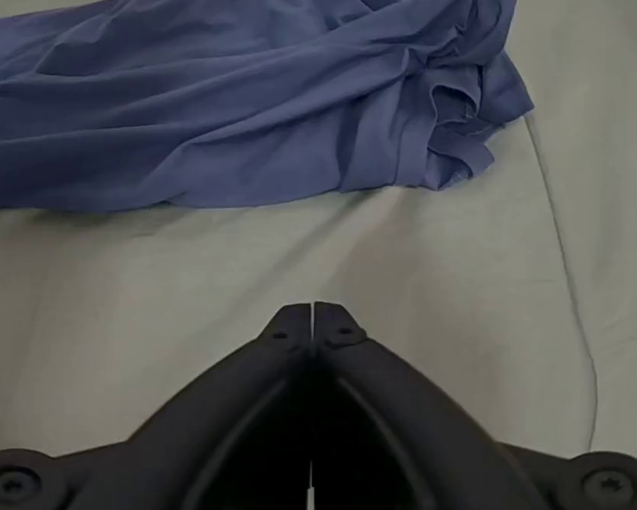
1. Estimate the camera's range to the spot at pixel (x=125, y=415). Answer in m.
0.221
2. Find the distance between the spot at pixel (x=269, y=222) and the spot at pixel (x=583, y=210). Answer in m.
0.209
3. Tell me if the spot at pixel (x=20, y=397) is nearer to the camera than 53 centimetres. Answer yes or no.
Yes.
